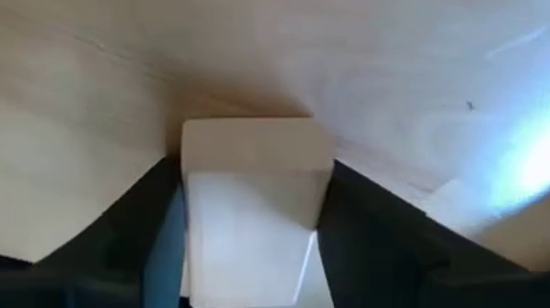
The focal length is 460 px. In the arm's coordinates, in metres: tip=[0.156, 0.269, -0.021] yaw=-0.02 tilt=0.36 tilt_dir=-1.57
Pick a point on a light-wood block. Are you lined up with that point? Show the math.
Light-wood block: pixel (253, 200)
Where the gripper would land: (253, 170)
Gap right in the image: about -0.002 m
Gap up in the image: about 0.010 m, ignoring height (the point only appears below the landing spot because of the viewpoint)
Image right, in the arm's axes = (cos(yaw), sin(yaw)) = (cos(-0.02), sin(-0.02)) = (1.000, -0.020)
Image up, in the arm's axes = (-sin(yaw), cos(yaw)) = (0.020, 1.000)
Move = gap right * image right + gap up * image up = -0.002 * (1.000, -0.020) + 0.010 * (0.020, 1.000) = (-0.002, 0.010) m
Goal = tip + move = (0.156, 0.269) + (-0.002, 0.010) = (0.154, 0.279) m
Length of the move = sqrt((-0.002)^2 + 0.010^2) = 0.010 m
Lined up (within 0.02 m)? 0.010 < 0.02, so yes
